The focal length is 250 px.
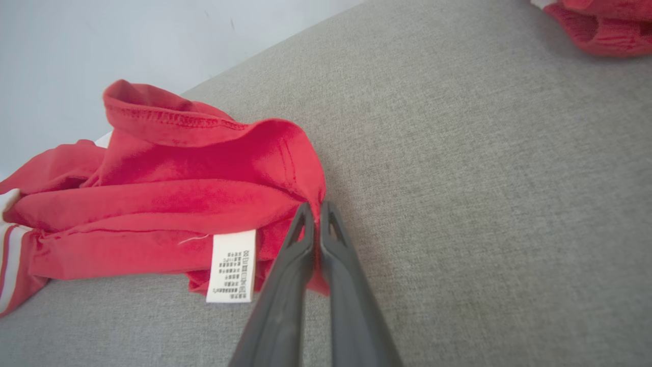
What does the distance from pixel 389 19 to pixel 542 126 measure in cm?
10.6

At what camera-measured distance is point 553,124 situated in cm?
8.9

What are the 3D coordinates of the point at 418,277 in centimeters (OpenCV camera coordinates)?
(3.2, 3.2, 8.4)

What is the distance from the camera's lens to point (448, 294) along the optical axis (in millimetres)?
79

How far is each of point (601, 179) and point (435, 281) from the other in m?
0.07

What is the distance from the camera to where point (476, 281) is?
0.08 m

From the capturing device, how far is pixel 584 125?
0.281 feet

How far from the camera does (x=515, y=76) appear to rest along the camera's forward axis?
0.10 metres

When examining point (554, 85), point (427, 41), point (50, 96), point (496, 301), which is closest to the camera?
point (496, 301)

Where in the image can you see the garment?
[168,179]

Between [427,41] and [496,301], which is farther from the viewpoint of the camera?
[427,41]

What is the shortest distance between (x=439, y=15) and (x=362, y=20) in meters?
0.05

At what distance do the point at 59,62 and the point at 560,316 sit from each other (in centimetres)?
82.1

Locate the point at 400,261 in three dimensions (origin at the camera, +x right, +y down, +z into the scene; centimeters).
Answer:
(2.7, 2.8, 8.8)

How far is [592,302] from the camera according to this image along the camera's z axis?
6.6 centimetres

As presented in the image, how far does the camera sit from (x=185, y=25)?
467 millimetres

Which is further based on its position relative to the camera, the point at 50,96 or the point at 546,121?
the point at 50,96

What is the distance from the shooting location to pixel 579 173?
8.0cm
